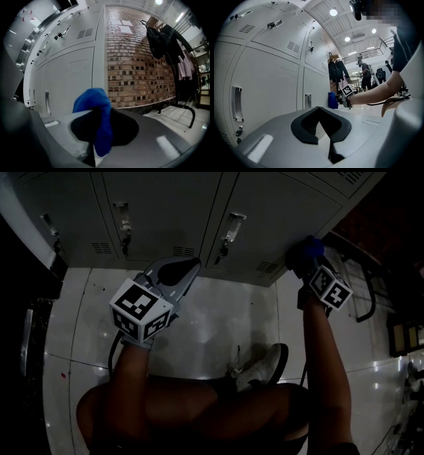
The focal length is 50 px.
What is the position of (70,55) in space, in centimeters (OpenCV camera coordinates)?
(-12.8, -10.4, 14.3)

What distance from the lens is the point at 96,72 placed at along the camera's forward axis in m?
0.13

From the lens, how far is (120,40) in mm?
601

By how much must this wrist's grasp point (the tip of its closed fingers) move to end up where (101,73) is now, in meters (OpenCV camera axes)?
(-0.002, -0.080, 0.019)

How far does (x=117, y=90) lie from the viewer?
540 mm

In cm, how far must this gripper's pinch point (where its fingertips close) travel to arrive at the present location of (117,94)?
46.0

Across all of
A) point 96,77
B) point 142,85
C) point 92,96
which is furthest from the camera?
point 142,85

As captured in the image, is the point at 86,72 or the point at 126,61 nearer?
the point at 86,72

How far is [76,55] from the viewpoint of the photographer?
0.14 m

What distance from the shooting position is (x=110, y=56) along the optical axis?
58.5 centimetres

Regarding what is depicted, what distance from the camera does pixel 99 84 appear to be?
12.4 cm

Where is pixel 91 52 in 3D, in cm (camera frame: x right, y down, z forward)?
(-4.1, -9.5, 13.4)

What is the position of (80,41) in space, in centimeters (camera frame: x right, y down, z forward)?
(-9.5, -16.2, 14.5)

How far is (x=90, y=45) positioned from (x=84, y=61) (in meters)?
0.06

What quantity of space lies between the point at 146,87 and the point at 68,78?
0.74m

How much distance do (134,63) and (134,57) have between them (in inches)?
4.09

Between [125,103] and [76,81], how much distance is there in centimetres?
55.4

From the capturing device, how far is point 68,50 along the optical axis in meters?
0.15

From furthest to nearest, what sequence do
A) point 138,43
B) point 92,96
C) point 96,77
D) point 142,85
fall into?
1. point 138,43
2. point 142,85
3. point 96,77
4. point 92,96

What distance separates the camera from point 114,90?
54.4cm

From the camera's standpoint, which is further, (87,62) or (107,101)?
(87,62)

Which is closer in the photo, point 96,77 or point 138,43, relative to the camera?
point 96,77

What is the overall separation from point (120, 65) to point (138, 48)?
1.477 feet

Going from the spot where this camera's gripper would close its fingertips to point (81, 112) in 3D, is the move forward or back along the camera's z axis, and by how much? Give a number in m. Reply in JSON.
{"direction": "back", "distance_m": 0.038}

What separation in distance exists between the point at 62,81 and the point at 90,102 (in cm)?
13.3

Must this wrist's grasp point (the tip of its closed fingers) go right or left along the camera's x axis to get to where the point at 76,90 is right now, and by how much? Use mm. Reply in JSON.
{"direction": "left", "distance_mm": 75}

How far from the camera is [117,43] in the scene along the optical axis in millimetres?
599
